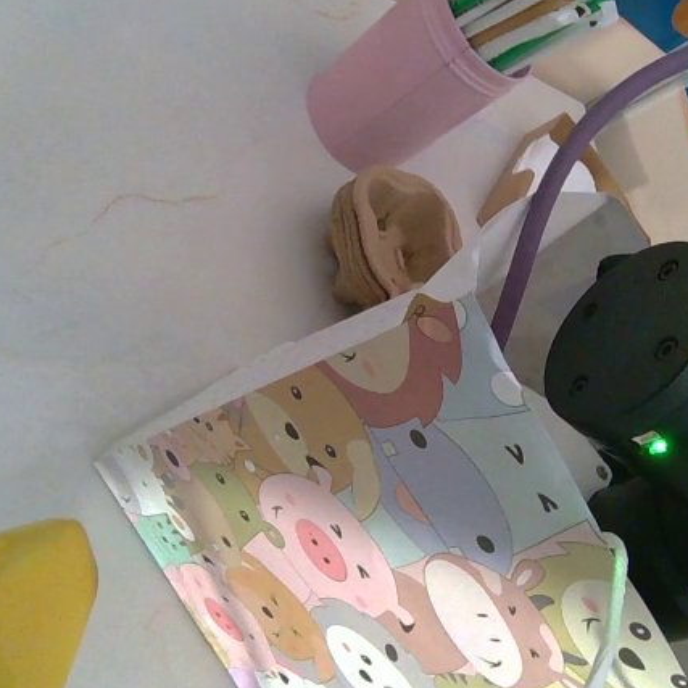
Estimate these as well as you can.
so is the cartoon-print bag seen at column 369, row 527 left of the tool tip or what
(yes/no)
Yes
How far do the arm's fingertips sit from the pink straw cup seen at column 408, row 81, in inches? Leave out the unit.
16.6
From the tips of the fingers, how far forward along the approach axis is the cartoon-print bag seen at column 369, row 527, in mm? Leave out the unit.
91
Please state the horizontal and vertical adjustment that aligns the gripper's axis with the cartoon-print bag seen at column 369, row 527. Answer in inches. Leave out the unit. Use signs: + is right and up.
-0.5, -3.3
